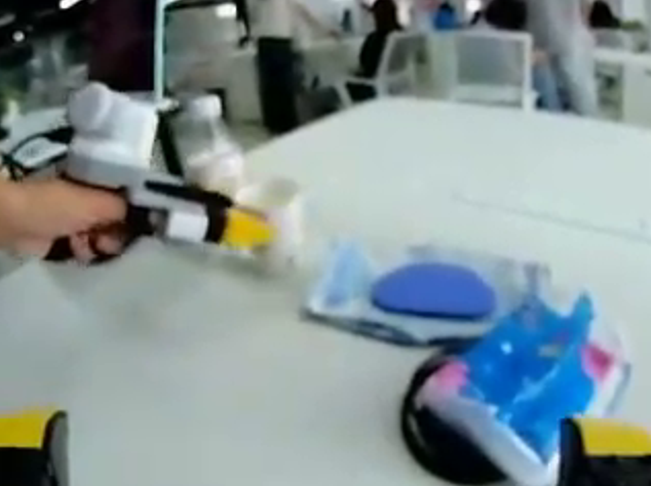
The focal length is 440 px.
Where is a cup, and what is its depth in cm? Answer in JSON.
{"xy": [282, 220], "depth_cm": 40.9}
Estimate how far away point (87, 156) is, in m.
0.292
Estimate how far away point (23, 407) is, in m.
0.296
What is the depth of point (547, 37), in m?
2.081
